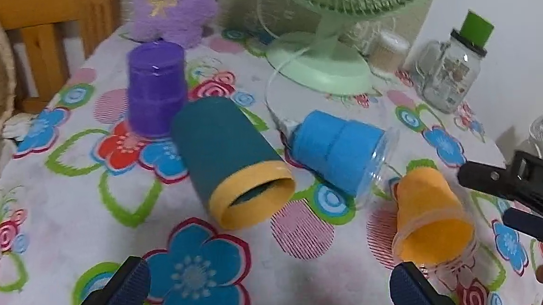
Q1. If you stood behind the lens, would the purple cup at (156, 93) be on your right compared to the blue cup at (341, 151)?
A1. No.

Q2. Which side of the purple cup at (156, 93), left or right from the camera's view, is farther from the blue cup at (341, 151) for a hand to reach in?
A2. Left.

